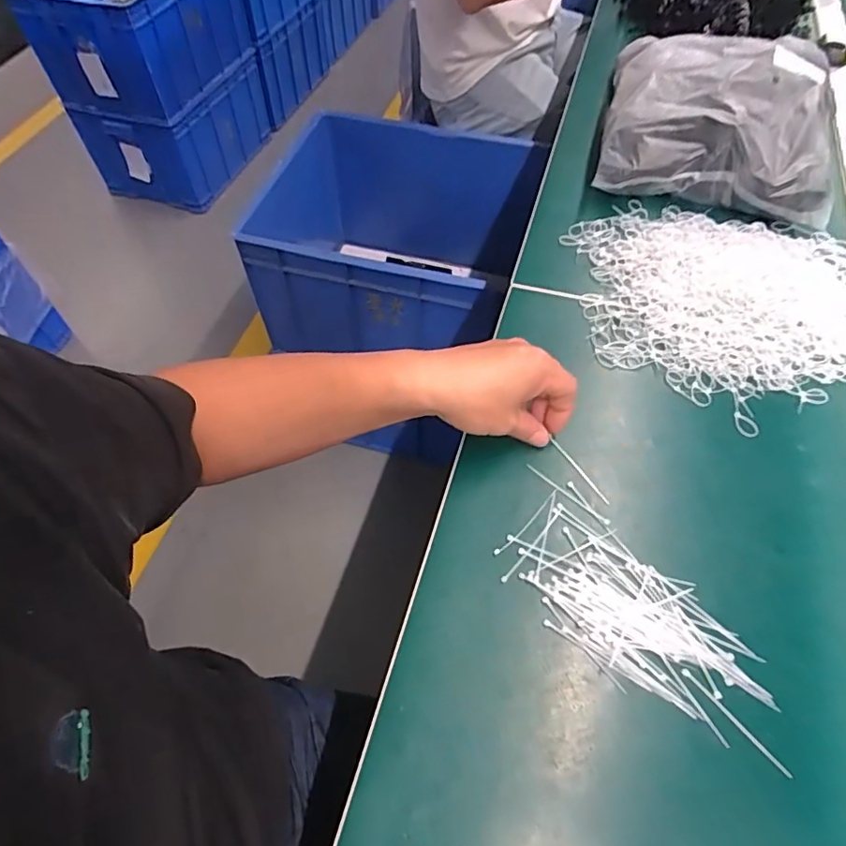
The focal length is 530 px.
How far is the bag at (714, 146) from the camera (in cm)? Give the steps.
Opposite edges: (602, 133), (835, 133)
Actual size ≈ 27.6 cm
Apparent size = 835 − 602 = 233 px
Depth = focal length × actual size / apparent size = 530 × 27.6 / 233 = 62.8 cm
